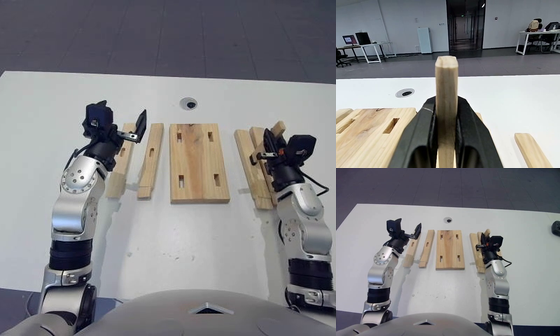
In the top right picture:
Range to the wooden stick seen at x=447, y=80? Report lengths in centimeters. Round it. The wooden stick seen at x=447, y=80 sits about 6 cm away.
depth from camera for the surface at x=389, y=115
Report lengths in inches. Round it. Its depth is about 7 in.
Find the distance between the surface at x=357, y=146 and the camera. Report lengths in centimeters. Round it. The depth is 14 cm.
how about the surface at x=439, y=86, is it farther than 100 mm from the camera no
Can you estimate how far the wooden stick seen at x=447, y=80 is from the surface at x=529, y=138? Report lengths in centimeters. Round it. About 16 cm.
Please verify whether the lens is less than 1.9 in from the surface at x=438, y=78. no
